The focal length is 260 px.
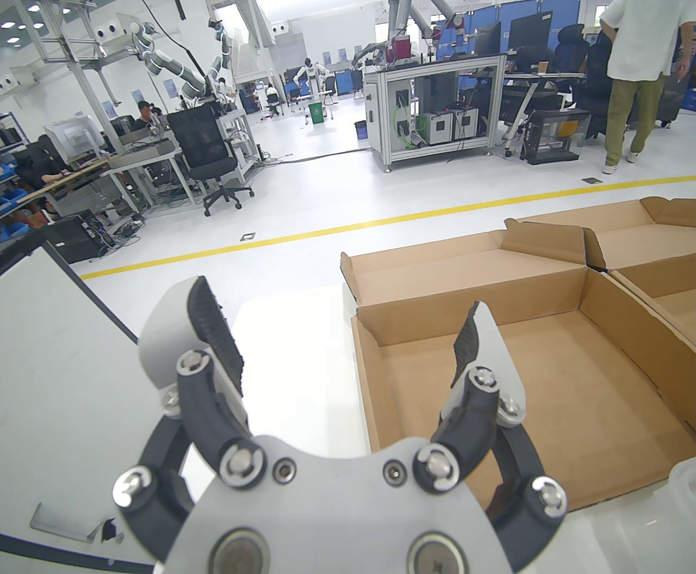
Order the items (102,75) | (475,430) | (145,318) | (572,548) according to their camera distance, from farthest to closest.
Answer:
(102,75) > (145,318) > (572,548) > (475,430)

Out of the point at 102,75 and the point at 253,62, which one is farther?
the point at 253,62

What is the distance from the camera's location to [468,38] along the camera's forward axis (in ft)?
8.340

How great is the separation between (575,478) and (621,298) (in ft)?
0.692

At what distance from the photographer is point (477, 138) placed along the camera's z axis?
279.5 centimetres

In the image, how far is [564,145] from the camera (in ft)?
8.075

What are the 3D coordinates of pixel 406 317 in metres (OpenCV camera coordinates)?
(0.091, 0.036, 0.348)

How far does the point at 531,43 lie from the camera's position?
6.976 ft

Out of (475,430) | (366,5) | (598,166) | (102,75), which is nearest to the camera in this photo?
(475,430)

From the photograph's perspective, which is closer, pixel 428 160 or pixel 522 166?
pixel 522 166

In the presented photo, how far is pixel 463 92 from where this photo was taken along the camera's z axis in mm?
3113

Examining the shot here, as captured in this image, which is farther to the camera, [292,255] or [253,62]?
[253,62]

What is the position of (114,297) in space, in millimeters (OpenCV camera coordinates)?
(-1767, 57, 1975)

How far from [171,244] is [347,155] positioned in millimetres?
2520

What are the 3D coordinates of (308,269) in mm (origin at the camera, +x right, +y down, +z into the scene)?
(-201, -139, 1772)

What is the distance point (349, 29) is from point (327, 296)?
6.434 m

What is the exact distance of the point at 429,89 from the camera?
2667 millimetres

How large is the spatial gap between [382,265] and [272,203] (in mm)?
2526

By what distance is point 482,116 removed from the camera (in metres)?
2.756

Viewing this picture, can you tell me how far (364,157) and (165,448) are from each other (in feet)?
12.395

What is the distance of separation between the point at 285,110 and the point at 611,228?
7027mm

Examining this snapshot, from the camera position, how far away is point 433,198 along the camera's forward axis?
2246mm

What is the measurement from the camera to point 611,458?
8.47 inches
